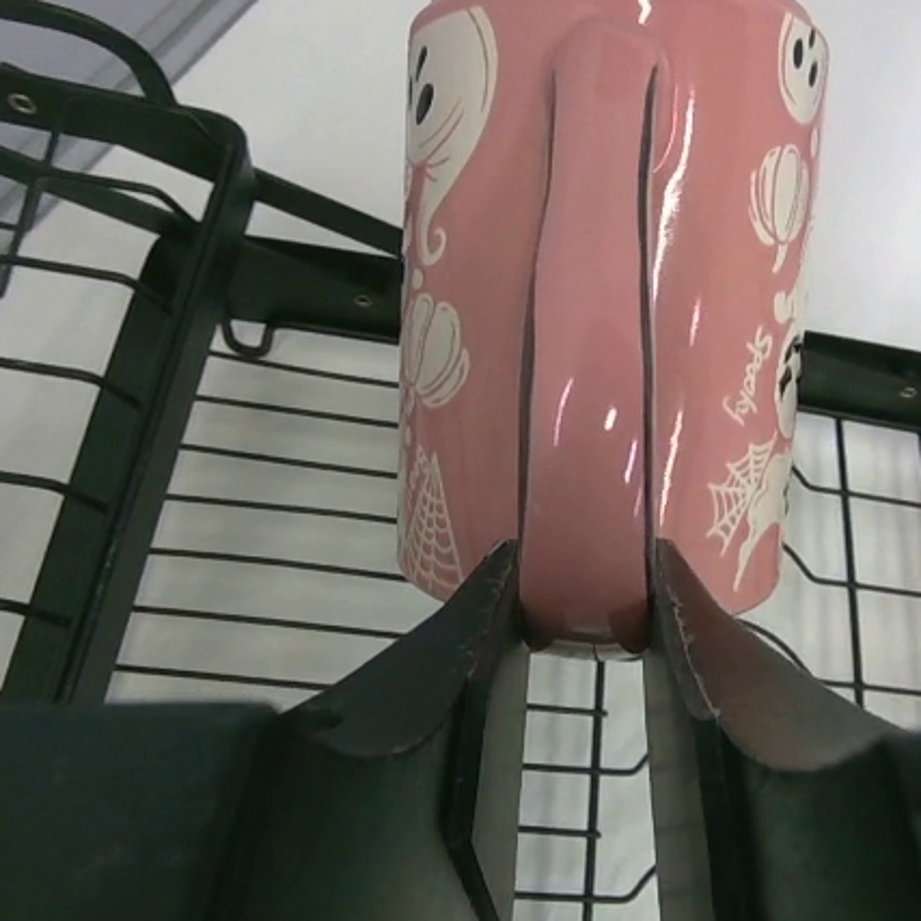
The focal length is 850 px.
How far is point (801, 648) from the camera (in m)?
0.29
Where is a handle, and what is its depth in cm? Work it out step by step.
Pixel: (585, 441)
Endpoints: (582, 642), (597, 19)
Apparent span = sqrt((597 - 582)^2 + (642 - 19)^2) = 623 px
Actual span ≈ 10.2 cm
Distance from the camera = focal length * actual span / apparent span = 850 * 10.2 / 623 = 13.9 cm
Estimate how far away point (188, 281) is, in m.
0.18
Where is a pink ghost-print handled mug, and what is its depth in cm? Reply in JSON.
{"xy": [615, 108], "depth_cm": 13.7}
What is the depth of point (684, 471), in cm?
15.2
